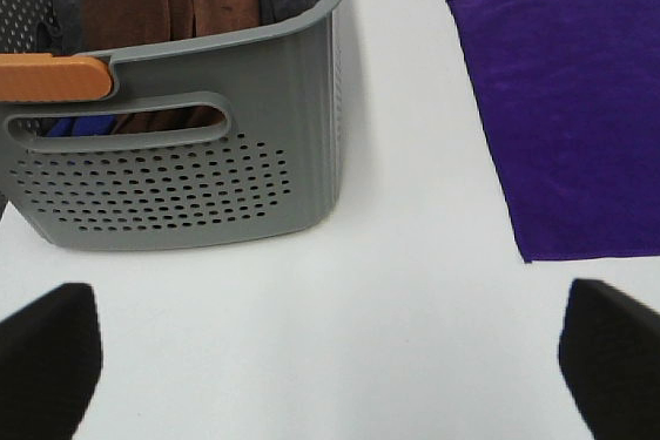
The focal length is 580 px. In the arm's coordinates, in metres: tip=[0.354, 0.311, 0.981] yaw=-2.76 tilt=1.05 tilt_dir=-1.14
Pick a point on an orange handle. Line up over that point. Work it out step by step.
Orange handle: pixel (28, 76)
Going straight down, the gripper lands: below the picture
Gap right in the picture ≈ -0.150 m
Gap up in the picture ≈ 0.163 m
Picture right, in the arm's axes = (cos(yaw), sin(yaw)) = (cos(-2.76), sin(-2.76)) = (-0.928, -0.372)
Picture up, in the arm's axes = (-sin(yaw), cos(yaw)) = (0.372, -0.928)
Move = gap right · picture right + gap up · picture up = -0.150 · (-0.928, -0.372) + 0.163 · (0.372, -0.928) = (0.200, -0.095) m
New position = tip + move = (0.354, 0.311) + (0.200, -0.095) = (0.554, 0.216) m
Length of the move = √(0.200² + (-0.095)²) = 0.221 m
Lined up to begin with (within 0.02 m)? 0.221 ≥ 0.02, so no
